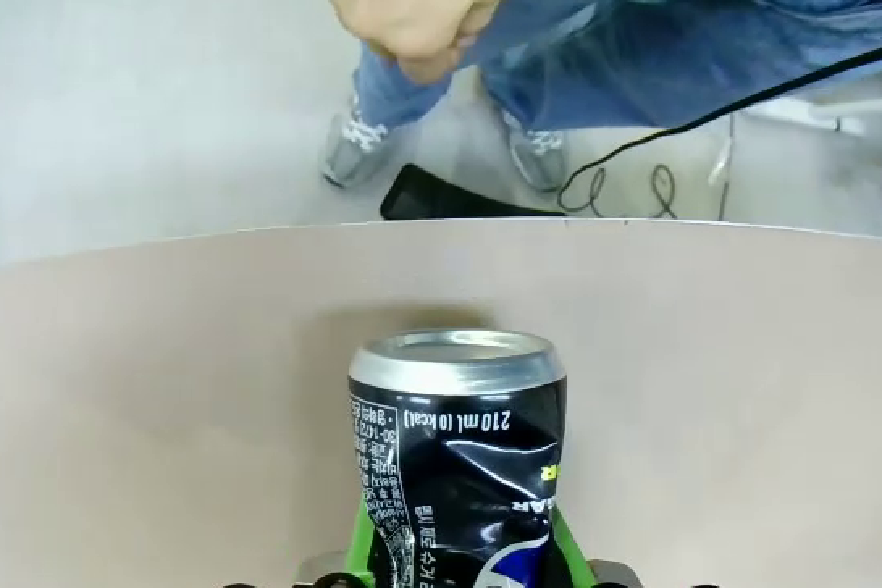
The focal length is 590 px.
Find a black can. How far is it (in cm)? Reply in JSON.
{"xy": [459, 407], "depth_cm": 11.4}
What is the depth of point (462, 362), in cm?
11.7
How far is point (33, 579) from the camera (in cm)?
15.6
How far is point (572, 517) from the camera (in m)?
0.186
